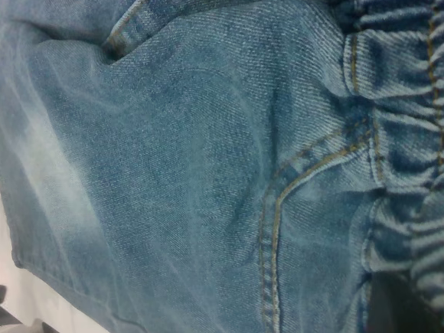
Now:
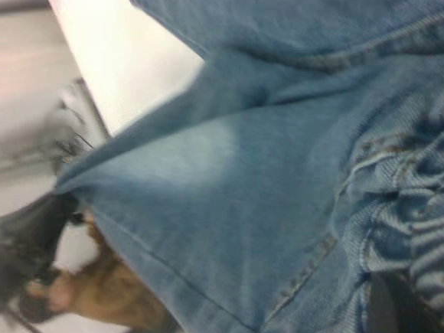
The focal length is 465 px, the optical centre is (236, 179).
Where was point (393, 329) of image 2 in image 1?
on the gripper
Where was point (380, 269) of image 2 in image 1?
moved
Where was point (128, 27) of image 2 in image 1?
out of view
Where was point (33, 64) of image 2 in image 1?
out of view
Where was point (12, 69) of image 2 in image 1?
out of view
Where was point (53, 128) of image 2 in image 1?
out of view
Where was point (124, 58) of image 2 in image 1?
out of view
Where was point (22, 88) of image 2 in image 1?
out of view
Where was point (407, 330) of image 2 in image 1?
on the gripper
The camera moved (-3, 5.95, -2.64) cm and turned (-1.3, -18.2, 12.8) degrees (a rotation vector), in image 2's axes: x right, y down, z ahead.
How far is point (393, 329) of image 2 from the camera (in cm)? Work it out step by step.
Same point in image 1: it moves with the camera, so can't triangulate
Depth by eye ≈ 9.5 cm
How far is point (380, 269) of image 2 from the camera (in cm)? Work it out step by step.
Same point in image 1: it moved, so can't triangulate
Depth by eye ≈ 13.0 cm
